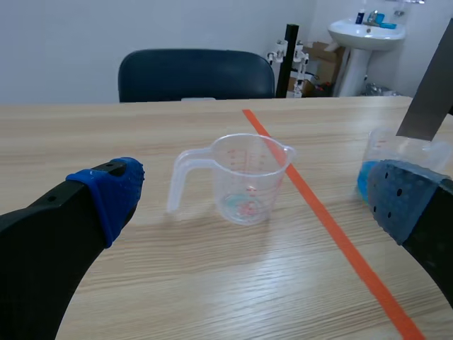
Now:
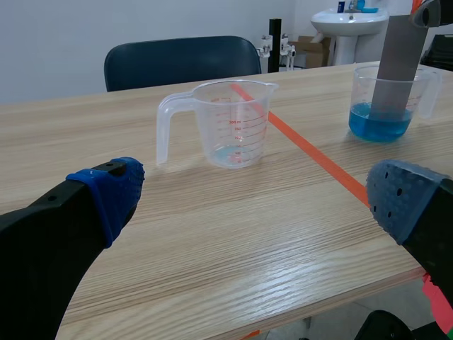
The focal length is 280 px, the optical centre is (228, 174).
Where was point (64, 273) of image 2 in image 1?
on the gripper
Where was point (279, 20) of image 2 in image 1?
[297, 27]
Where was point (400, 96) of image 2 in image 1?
hidden
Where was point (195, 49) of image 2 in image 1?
[211, 64]
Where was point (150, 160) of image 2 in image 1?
[161, 201]
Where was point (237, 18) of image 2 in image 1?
[255, 18]
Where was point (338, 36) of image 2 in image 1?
[353, 48]
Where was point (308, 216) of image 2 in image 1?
[309, 292]
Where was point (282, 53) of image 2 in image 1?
[295, 60]
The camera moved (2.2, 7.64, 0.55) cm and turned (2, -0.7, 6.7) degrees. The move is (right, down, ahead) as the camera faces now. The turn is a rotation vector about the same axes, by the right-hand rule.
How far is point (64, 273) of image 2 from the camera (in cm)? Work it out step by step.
In image 1: it moves with the camera, so can't triangulate
Depth ≈ 7.4 cm
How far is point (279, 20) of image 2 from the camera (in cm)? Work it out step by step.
In image 1: (297, 27)
Lens distortion: small
Without the rotation = (297, 27) rotated by (-2, 0.7, -6.7) degrees = (283, 32)
Disparity in y = 32 − 20 = 12 px
Pixels from centre = 32 − 174 = -142 px
Depth = (focal length × move down − pixels from centre × move ahead) / disparity = (280 × 7.64 − (-142) × 0.55) / 12 = (2139.2 − (-78.1)) / 12 = 2217.3 / 12 = 184.8 cm
